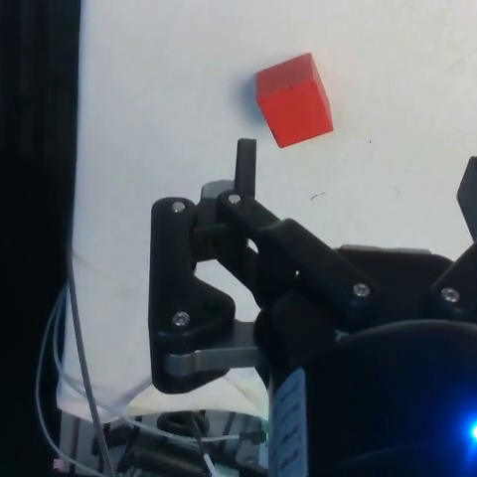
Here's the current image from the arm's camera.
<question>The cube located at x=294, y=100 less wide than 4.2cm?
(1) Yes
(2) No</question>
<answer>2</answer>
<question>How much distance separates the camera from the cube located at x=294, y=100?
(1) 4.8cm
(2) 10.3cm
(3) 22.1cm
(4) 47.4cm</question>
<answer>4</answer>
